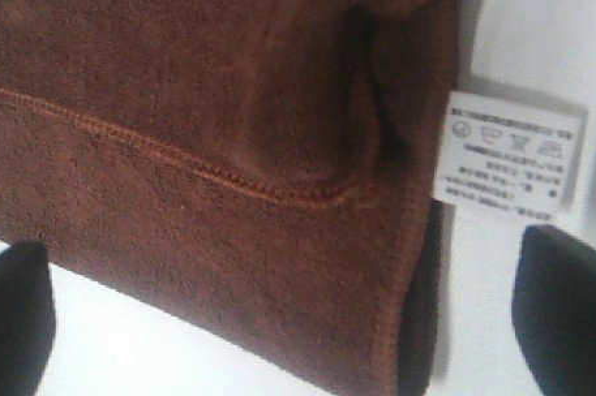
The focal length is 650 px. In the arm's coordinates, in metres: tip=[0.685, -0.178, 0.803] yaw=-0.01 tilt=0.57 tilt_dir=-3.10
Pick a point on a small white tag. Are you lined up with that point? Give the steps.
Small white tag: pixel (513, 155)
Going straight down, the gripper lands at: (393, 163)
Error right in the picture ≈ 0.028 m
Error up in the picture ≈ 0.010 m
Picture right, in the arm's axes = (cos(yaw), sin(yaw)) = (cos(-0.01), sin(-0.01)) = (1.000, -0.010)
Picture up, in the arm's axes = (-sin(yaw), cos(yaw)) = (0.010, 1.000)
Move = error right * picture right + error up * picture up = 0.028 * (1.000, -0.010) + 0.010 * (0.010, 1.000) = (0.028, 0.010) m
Goal = tip + move = (0.685, -0.178) + (0.028, 0.010) = (0.713, -0.168) m
Length of the move = sqrt(0.028^2 + 0.010^2) = 0.030 m
Lined up (within 0.02 m)? 0.030 >= 0.02, so no
